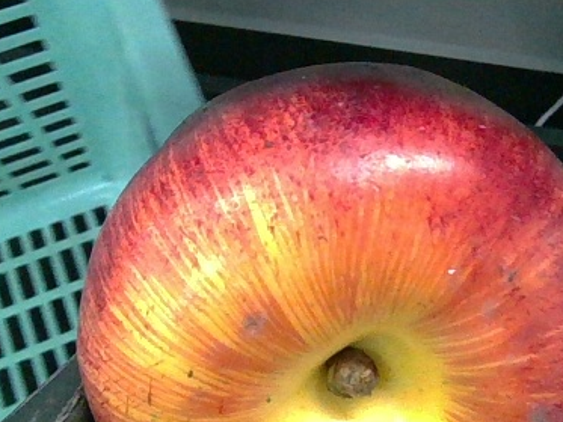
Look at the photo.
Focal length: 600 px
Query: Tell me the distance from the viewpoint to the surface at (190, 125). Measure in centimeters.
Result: About 7.4 cm
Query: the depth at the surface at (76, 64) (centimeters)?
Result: About 29.9 cm
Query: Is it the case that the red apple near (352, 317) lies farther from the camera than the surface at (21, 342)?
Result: Nope
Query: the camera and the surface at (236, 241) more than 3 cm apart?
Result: Yep
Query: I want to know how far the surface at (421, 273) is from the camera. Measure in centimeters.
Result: About 6.5 cm
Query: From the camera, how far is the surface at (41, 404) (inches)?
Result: About 2.8 in
